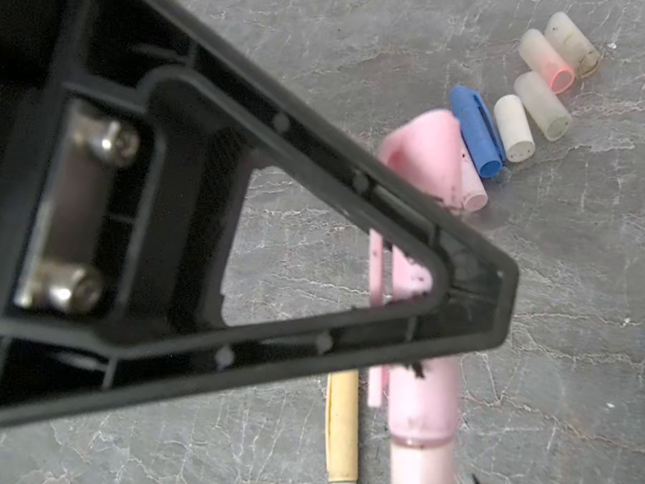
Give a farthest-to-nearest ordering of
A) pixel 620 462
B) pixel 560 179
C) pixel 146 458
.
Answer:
pixel 146 458, pixel 560 179, pixel 620 462

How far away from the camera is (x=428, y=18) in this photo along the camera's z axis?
31.3 centimetres

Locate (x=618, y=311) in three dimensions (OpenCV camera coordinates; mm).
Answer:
(126, 27, 174)

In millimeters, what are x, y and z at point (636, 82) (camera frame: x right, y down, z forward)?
(160, -76, 214)

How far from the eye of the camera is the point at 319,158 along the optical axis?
0.08 meters

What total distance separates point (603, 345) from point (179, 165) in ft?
0.57

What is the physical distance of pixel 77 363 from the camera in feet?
0.25

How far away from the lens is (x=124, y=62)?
0.08 m

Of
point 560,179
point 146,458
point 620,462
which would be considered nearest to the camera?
point 620,462

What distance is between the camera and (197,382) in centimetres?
7.4

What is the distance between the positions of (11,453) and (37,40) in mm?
339

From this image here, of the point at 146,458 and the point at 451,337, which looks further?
the point at 146,458

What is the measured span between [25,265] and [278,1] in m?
0.39

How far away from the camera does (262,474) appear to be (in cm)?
23.0

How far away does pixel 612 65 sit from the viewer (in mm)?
225

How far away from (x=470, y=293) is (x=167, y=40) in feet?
0.20

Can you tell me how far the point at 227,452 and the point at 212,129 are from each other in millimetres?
200

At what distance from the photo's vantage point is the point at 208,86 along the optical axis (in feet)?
0.26

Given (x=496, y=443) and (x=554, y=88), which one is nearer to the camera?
(x=496, y=443)

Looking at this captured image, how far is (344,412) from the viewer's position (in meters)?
0.21

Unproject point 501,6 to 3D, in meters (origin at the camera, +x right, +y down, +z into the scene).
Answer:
(0.114, -0.137, 0.284)

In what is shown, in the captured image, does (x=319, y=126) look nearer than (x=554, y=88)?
Yes
